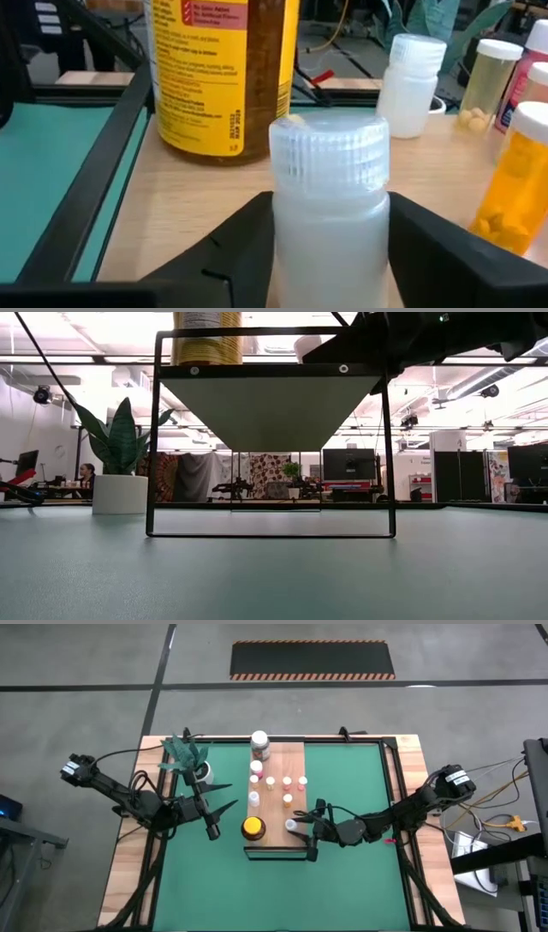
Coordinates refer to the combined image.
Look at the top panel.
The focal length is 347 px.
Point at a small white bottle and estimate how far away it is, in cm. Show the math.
Location: (329, 207)
Edges: (275, 227), (388, 227)
Size in pixels = 388 - 275 = 113 px
Actual size ~ 3.0 cm
Distance from the camera = focal length * actual size / size in pixels = 347 * 3.0 / 113 = 9.2 cm
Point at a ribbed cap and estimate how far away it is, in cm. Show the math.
Location: (331, 156)
Edges: (271, 154), (388, 154)
Size in pixels = 388 - 271 = 117 px
Actual size ~ 3.0 cm
Distance from the camera = focal length * actual size / size in pixels = 347 * 3.0 / 117 = 8.9 cm
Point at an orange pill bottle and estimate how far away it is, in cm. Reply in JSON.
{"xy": [535, 176], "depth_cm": 12.1}
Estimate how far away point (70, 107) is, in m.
0.511
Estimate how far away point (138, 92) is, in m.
0.170
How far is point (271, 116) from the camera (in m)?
0.168
